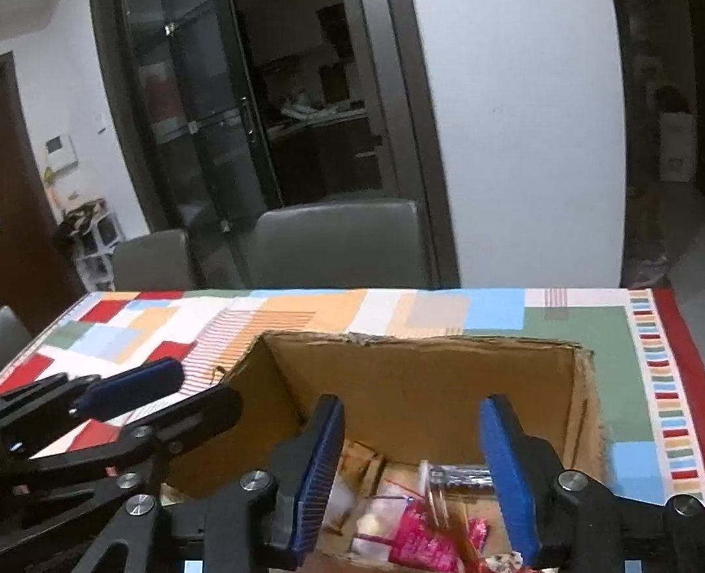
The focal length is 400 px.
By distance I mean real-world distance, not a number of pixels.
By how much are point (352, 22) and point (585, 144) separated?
0.974m

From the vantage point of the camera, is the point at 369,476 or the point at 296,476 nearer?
the point at 296,476

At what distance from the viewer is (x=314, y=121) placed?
3.323m

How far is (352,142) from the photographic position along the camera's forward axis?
11.055 ft

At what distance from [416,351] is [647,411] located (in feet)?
0.832

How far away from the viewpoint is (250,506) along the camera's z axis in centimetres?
7.2

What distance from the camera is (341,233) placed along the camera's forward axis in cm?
71.0

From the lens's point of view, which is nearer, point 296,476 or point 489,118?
point 296,476

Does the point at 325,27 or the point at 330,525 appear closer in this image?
the point at 330,525

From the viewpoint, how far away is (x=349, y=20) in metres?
1.314

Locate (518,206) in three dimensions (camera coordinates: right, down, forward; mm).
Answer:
(536, -266, 1213)

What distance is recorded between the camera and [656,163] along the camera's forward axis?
2.432 m

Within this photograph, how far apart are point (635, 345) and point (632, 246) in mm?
1325

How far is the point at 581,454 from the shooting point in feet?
0.601

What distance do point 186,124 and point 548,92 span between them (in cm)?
153.6

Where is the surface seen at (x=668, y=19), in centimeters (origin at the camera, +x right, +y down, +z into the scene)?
(240.2, -221.4, 191.0)

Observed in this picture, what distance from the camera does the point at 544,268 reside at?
1.290 m
